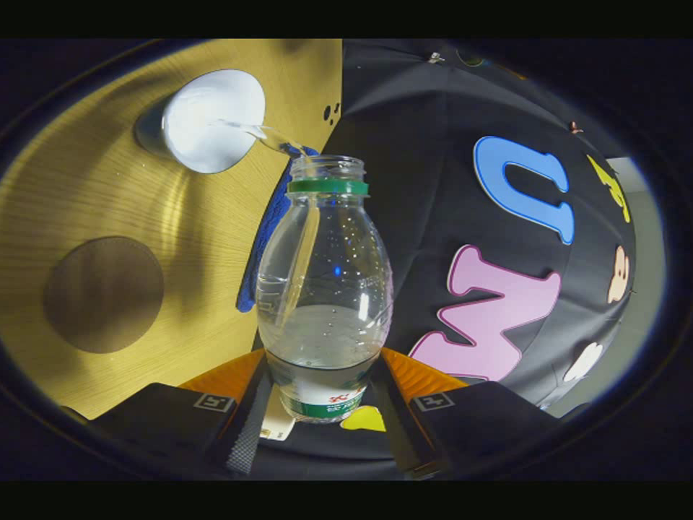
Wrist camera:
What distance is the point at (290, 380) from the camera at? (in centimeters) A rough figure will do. Roughly 11 centimeters.
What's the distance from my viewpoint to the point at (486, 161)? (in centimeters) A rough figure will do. Roughly 56 centimeters.
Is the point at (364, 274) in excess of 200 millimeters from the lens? No.
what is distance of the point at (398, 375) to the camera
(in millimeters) Roughly 104 millimeters.
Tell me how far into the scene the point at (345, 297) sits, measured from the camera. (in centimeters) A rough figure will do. Roughly 9 centimeters.
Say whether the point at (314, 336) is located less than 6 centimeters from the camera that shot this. No.
